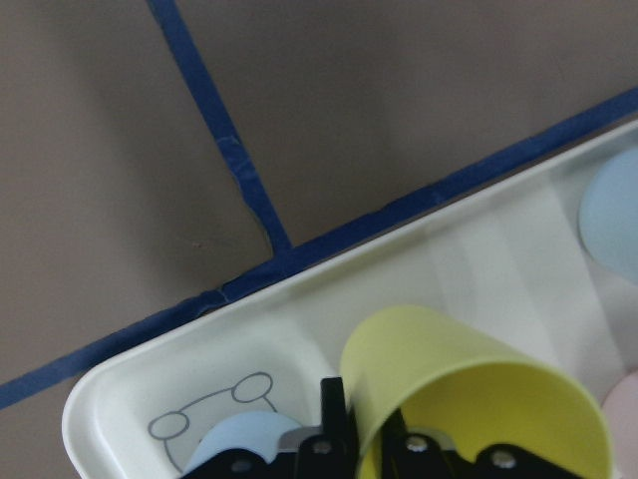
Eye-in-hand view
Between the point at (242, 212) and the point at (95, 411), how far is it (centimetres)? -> roughly 11.0 centimetres
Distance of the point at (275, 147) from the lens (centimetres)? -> roughly 19.4 centimetres
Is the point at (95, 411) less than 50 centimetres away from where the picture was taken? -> yes
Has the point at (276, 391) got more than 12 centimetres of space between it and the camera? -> yes
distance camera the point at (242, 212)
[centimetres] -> roughly 19.7 centimetres
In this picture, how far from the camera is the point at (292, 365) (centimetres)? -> roughly 20.9 centimetres
